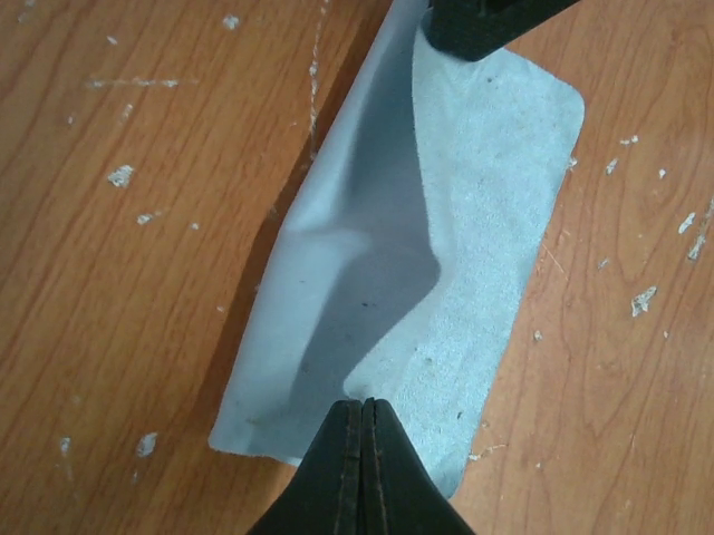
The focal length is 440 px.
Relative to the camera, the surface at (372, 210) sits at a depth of 11.6 cm.
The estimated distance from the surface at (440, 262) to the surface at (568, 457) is 7.7 cm.
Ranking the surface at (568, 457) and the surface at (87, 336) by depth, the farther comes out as the surface at (568, 457).
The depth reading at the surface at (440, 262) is 11.3 cm.
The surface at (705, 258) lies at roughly 15.2 cm from the camera.
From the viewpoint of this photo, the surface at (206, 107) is 11.7 cm away.
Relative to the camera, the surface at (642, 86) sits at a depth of 15.2 cm.
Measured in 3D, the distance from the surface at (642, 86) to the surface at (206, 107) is 14.6 cm.
